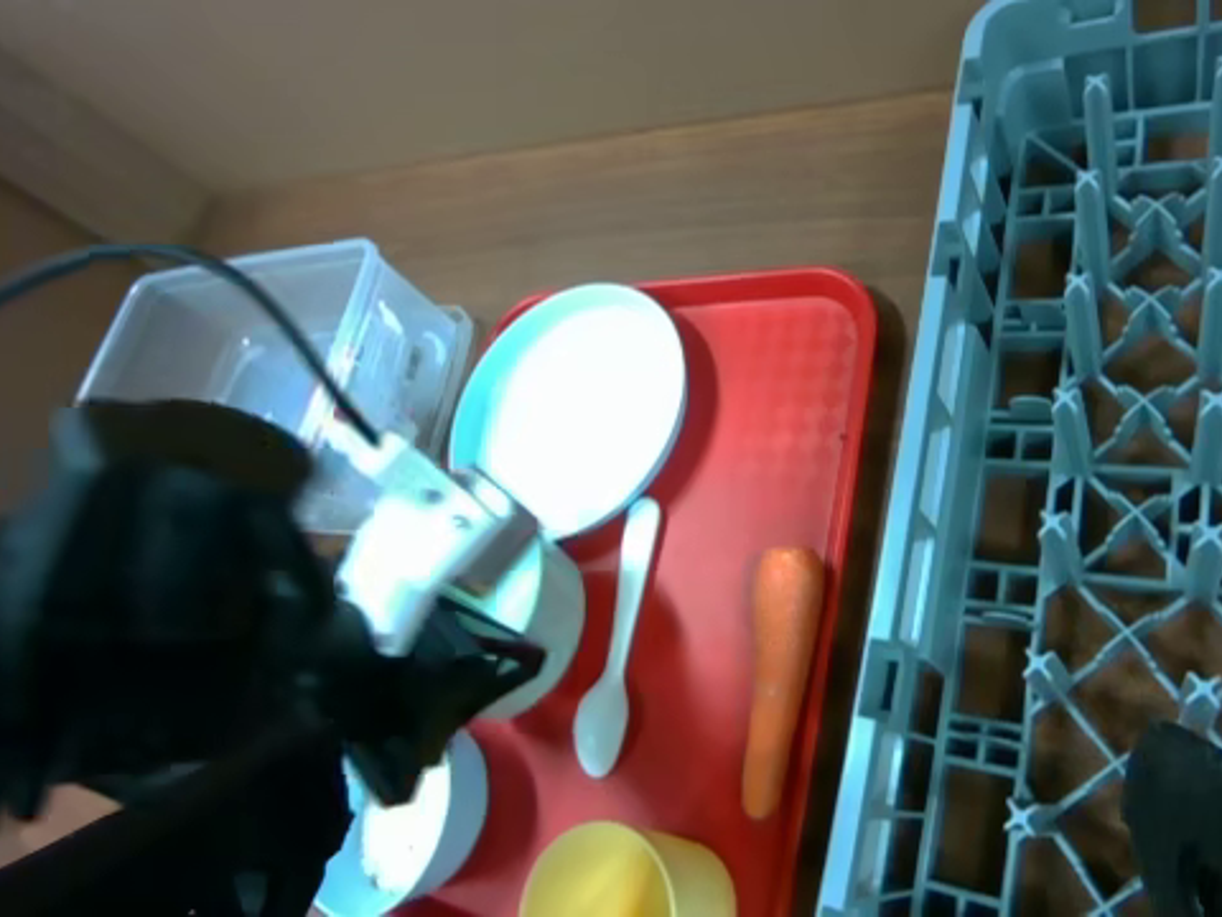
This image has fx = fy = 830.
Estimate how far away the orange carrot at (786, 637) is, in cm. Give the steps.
Physical span ≈ 12.0 cm
Endpoints: (777, 802), (791, 548)
Span in pixels = √((791 − 777)² + (802 − 548)²) = 254 px
Distance = focal length × physical span / span in pixels = 830 × 12.0 / 254 = 39.2 cm
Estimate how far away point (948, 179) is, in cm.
37.5
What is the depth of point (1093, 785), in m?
0.336
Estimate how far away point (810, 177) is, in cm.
54.7
